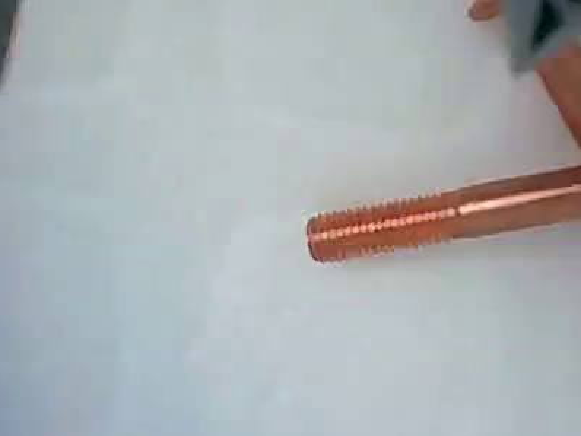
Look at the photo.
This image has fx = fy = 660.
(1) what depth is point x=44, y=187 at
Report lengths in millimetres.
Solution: 276 millimetres.
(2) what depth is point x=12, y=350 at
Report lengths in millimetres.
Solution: 267 millimetres.
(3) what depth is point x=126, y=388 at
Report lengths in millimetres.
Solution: 262 millimetres.
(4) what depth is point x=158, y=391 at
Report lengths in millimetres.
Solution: 261 millimetres.
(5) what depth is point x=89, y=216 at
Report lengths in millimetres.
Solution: 273 millimetres.
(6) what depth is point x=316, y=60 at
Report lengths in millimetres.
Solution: 277 millimetres.
